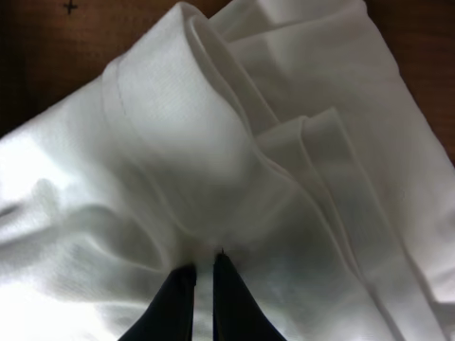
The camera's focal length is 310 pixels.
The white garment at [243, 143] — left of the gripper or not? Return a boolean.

False

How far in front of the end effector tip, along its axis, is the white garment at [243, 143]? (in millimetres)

21 mm

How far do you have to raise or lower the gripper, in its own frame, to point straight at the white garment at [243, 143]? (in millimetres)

Up 38 mm

